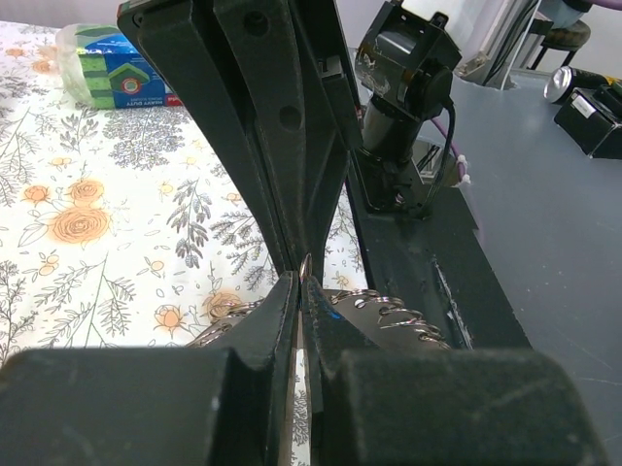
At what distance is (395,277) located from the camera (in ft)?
1.072

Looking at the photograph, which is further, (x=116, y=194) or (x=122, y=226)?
(x=116, y=194)

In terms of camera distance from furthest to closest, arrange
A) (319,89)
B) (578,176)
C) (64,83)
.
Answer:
(578,176)
(64,83)
(319,89)

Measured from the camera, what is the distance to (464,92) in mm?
604

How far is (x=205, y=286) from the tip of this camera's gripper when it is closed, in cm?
15.9

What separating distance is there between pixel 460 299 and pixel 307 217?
214 mm

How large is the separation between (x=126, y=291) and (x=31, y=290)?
0.063 m

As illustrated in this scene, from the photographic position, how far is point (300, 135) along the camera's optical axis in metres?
0.140

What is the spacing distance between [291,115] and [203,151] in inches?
11.07

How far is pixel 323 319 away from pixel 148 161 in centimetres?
33.3

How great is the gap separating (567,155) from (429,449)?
0.620 meters

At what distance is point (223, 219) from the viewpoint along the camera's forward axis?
33.8cm

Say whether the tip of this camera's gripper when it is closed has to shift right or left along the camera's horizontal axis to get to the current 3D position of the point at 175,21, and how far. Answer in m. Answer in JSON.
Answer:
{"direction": "left", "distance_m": 0.038}

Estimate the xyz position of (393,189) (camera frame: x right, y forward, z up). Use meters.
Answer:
(0.092, 0.390, 0.048)

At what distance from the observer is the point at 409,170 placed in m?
0.424

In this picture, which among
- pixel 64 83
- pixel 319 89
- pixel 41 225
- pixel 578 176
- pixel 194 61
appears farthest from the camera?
pixel 578 176

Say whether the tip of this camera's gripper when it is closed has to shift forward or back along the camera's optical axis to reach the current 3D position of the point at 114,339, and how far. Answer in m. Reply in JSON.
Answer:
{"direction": "forward", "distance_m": 0.101}

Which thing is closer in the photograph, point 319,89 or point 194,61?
point 194,61

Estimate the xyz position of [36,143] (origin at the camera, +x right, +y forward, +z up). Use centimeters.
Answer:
(-25.9, 36.6, 9.1)

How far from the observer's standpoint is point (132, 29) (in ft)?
0.421

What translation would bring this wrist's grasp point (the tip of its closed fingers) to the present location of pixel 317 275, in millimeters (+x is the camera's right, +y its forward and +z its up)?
(8, 20, 1)

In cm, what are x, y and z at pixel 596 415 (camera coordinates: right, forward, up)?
(21.0, 27.0, -12.8)

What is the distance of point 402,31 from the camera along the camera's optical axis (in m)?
0.325

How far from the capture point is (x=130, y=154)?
14.81 inches

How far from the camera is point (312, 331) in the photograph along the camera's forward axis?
0.089 meters

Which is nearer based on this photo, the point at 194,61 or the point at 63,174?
the point at 194,61

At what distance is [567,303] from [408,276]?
0.485ft
